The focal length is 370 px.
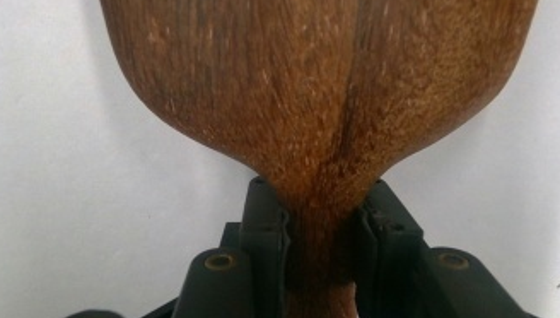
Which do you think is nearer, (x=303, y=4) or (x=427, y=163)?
(x=303, y=4)

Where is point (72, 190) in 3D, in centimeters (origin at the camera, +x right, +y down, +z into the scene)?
(-5.8, 0.9, 10.3)

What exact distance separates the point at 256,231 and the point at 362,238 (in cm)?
2.1

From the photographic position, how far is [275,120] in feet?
0.196

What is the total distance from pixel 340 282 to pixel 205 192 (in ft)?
0.155

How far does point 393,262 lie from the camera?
65mm

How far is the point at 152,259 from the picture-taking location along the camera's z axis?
10.7 centimetres

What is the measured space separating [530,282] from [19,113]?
0.159m

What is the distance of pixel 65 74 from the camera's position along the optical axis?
98 millimetres

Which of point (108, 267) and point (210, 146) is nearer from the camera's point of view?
point (210, 146)

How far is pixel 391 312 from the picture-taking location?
6.8cm

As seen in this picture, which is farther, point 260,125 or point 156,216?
point 156,216

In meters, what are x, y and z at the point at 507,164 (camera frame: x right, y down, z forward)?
(0.067, 0.002, 0.108)

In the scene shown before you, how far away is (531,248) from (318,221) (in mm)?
85

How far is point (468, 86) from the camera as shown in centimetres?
6.1

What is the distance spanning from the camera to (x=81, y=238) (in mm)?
105

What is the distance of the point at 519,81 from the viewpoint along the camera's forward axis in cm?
10.4

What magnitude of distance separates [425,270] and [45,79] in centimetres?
10.1

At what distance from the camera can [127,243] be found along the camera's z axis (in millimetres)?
106

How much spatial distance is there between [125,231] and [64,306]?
1.21 inches

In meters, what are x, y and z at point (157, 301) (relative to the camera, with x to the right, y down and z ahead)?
(-0.037, 0.043, 0.110)
